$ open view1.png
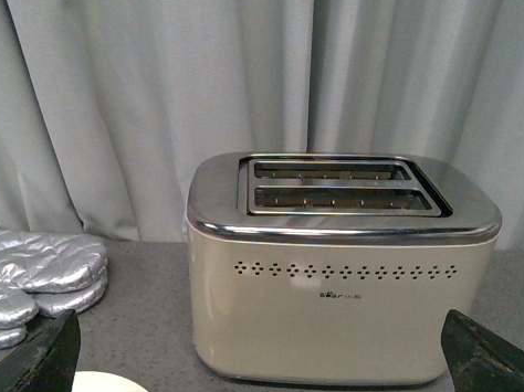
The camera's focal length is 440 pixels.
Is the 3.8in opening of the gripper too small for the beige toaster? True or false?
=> true
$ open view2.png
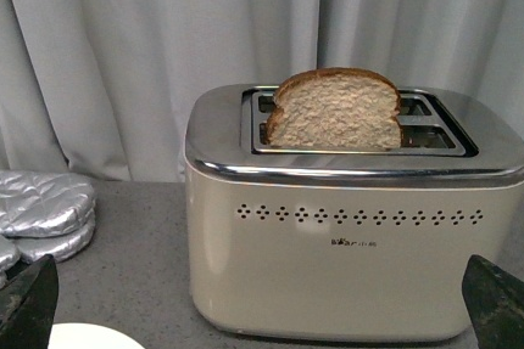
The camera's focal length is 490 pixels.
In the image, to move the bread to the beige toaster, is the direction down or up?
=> down
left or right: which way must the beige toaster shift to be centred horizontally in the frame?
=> left
